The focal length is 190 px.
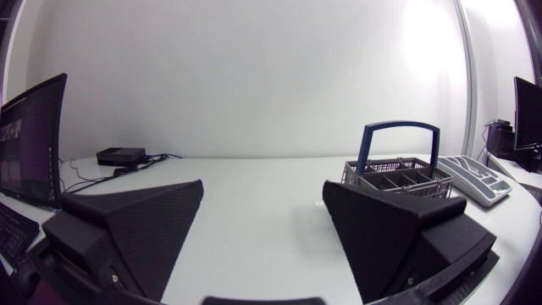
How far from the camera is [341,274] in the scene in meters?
0.218

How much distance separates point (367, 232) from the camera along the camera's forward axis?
0.065 m

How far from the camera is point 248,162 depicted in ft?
2.473

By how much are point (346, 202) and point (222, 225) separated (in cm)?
33.3

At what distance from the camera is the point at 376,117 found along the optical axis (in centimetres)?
78.5

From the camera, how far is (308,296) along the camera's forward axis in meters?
0.187

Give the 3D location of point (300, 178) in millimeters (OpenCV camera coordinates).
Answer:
(118, 127, 593)

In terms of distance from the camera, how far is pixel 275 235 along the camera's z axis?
0.330 metres

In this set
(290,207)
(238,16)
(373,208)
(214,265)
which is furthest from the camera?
(238,16)

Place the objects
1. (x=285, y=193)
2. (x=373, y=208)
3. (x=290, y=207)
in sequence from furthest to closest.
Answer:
(x=285, y=193), (x=290, y=207), (x=373, y=208)

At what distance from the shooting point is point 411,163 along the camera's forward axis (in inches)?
14.83

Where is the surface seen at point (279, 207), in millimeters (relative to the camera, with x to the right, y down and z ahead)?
(40, 162, 431)

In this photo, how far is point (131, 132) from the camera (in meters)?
0.781

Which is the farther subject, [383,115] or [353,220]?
[383,115]

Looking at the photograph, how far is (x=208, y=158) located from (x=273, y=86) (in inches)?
15.77

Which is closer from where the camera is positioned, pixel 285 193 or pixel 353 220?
pixel 353 220

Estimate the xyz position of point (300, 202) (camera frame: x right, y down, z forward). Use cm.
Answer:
(9.1, 15.9, 44.7)

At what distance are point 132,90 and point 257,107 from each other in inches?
23.79

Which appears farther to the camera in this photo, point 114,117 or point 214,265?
point 114,117

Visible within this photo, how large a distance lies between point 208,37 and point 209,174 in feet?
1.794

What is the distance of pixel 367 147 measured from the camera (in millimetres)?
293

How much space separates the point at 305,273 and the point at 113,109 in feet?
3.378

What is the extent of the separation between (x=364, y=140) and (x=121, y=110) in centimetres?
99.4
